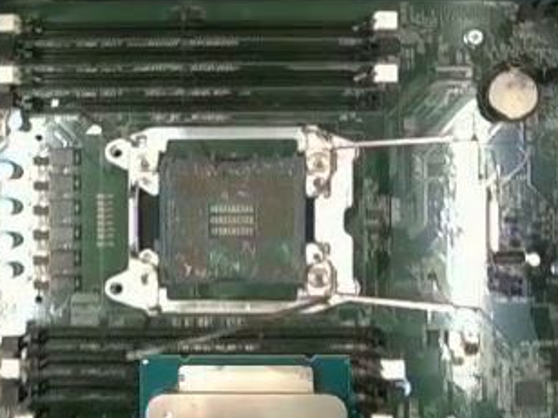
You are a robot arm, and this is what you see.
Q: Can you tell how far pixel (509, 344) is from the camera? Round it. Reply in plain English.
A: Roughly 31 centimetres from the viewpoint.
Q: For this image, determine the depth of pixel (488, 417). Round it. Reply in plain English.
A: About 31 centimetres from the camera.
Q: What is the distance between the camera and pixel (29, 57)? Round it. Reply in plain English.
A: I'd say 28 centimetres.
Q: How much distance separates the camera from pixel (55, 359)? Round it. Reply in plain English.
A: Somewhere near 28 centimetres.
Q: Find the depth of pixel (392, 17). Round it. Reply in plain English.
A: 28 centimetres from the camera.
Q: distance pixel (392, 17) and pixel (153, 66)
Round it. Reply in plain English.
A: Estimated: 10 centimetres.
